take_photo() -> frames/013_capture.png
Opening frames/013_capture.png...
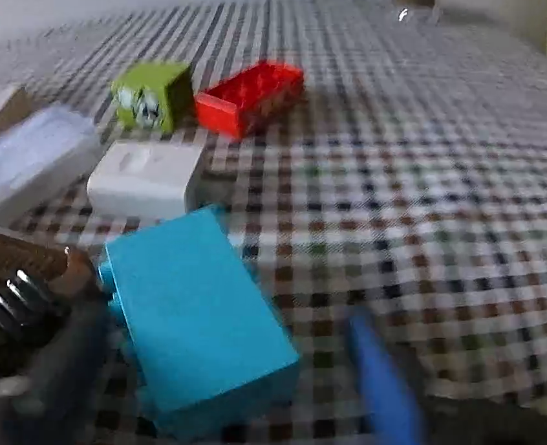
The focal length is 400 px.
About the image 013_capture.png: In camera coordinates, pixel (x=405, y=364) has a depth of 79 millimeters.
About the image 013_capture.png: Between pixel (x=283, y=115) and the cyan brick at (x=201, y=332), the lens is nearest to the cyan brick at (x=201, y=332).
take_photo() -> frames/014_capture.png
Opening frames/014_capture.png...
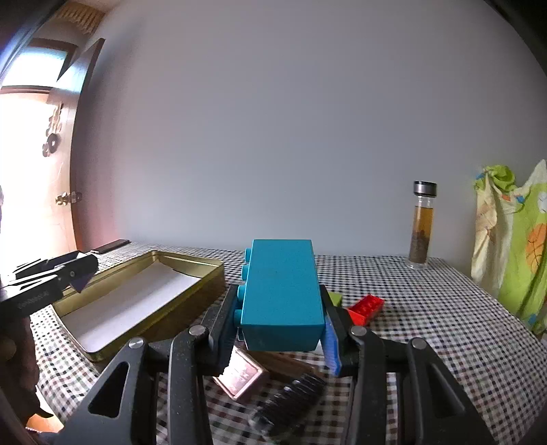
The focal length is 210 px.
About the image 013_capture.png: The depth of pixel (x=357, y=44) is 320 millimeters.
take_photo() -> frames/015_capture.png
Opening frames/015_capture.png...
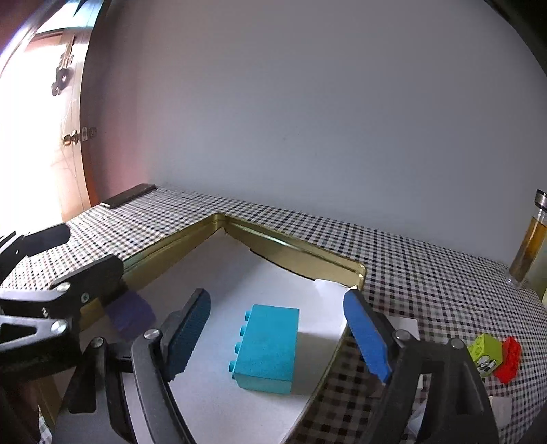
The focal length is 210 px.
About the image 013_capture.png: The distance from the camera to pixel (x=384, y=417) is 76 millimeters.
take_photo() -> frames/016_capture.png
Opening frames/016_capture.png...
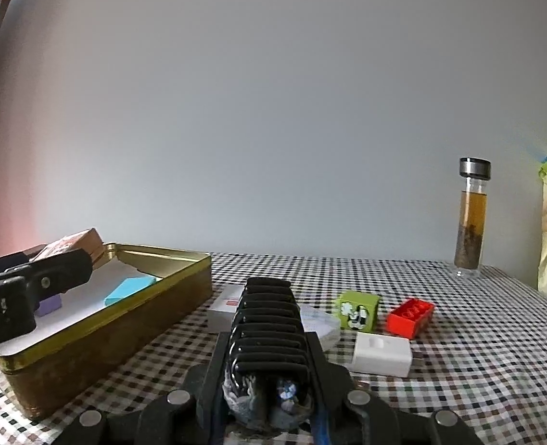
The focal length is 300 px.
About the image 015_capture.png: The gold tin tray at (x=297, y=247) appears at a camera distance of 239 millimeters.
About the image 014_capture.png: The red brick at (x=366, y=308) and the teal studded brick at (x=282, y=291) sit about 225 millimeters from each other.
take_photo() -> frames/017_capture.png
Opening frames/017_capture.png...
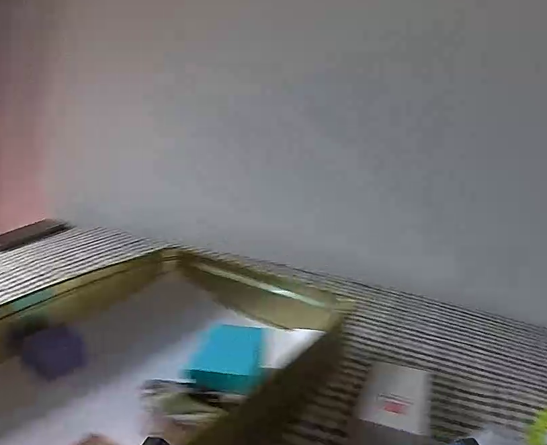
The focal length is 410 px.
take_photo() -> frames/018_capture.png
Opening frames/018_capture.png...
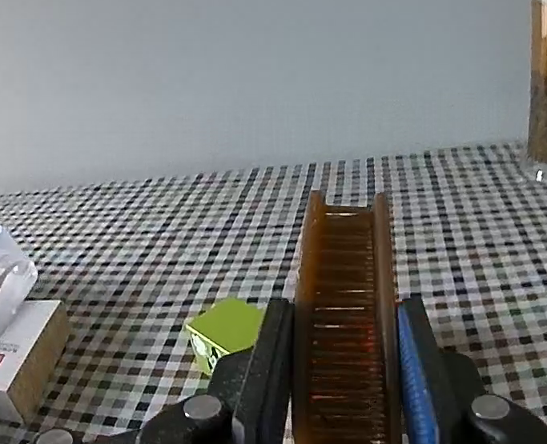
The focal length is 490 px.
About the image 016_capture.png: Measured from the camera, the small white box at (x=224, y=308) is 269 millimeters away.
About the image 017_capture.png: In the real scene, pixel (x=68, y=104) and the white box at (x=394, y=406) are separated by 754 millimeters, point to point.
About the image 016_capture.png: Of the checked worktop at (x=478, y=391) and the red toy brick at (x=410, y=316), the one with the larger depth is the red toy brick.
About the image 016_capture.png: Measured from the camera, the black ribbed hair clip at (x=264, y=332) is 94 millimeters away.
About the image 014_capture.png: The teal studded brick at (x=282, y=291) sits 101 millimeters from the camera.
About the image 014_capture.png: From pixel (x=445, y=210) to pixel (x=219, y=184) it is 687 millimeters.
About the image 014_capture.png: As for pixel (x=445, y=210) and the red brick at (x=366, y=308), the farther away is pixel (x=445, y=210).
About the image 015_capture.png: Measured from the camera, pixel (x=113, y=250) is 251 millimeters away.
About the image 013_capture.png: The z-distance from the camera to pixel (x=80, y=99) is 264 millimeters.
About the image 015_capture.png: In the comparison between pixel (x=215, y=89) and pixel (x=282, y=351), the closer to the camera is pixel (x=282, y=351).
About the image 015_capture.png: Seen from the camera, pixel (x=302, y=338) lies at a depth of 163 millimeters.
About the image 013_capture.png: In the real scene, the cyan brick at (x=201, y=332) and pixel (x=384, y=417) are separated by 51 millimeters, point to point.
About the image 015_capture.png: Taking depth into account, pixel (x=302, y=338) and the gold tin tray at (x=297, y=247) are 107 millimeters apart.
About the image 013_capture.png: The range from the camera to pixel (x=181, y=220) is 128 millimeters.
